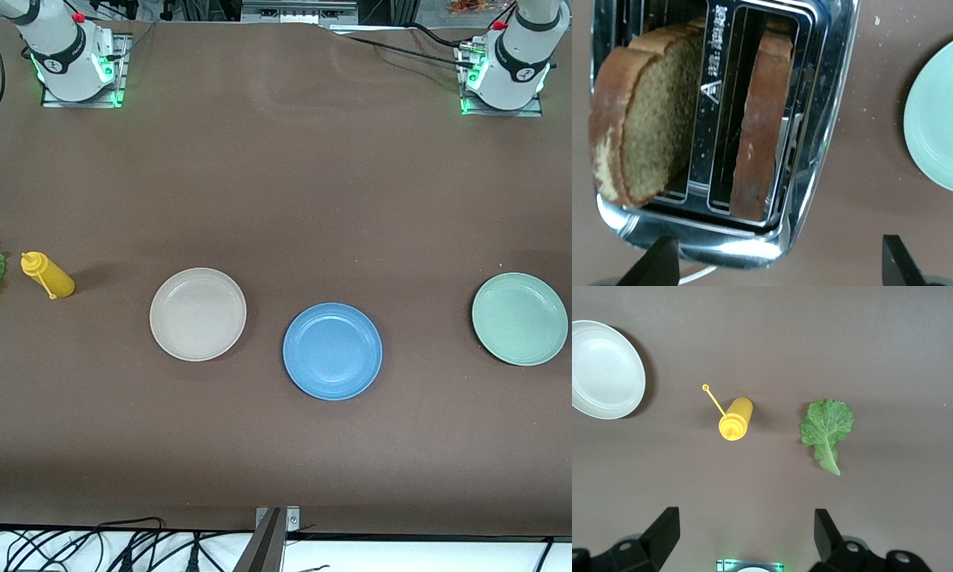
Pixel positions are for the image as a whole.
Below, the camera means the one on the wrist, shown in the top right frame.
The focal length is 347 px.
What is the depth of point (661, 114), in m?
0.20
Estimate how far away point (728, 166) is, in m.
0.23
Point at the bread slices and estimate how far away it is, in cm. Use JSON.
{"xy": [649, 120], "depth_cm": 19.3}
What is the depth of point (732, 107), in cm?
22.0
